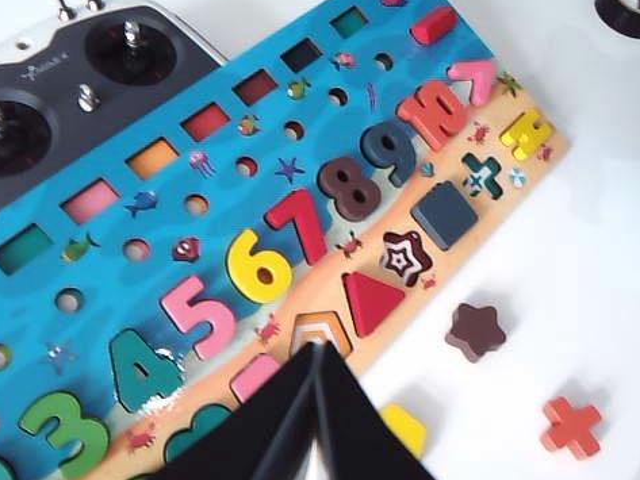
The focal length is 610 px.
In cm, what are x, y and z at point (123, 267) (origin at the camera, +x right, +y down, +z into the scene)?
(-9.8, 1.4, 31.3)

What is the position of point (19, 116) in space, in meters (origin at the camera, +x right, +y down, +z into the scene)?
(-0.159, -0.065, 0.340)

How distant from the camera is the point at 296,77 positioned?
373mm

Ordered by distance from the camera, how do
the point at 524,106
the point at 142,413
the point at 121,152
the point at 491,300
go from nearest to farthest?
the point at 142,413
the point at 121,152
the point at 491,300
the point at 524,106

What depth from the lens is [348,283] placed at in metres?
0.340

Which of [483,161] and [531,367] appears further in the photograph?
[483,161]

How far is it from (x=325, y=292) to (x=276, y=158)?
8.2 cm

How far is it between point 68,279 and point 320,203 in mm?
137

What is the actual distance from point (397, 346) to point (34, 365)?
0.184 m

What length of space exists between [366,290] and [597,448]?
0.153 meters

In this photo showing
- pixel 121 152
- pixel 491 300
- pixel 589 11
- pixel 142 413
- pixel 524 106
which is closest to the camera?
pixel 142 413

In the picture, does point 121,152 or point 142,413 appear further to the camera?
point 121,152

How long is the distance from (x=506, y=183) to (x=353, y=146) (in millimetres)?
110

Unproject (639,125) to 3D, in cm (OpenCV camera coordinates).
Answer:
(23.7, -8.5, 45.1)

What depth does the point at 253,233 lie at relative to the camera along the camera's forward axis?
331 millimetres

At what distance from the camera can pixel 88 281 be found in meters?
0.306

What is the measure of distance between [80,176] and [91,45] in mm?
92

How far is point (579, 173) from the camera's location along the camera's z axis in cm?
42.2

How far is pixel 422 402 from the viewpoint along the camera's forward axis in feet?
1.095

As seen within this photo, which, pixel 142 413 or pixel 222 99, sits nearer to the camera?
pixel 142 413

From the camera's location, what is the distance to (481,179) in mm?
398

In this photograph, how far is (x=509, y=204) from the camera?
1.300ft

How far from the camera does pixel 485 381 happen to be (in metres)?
0.345
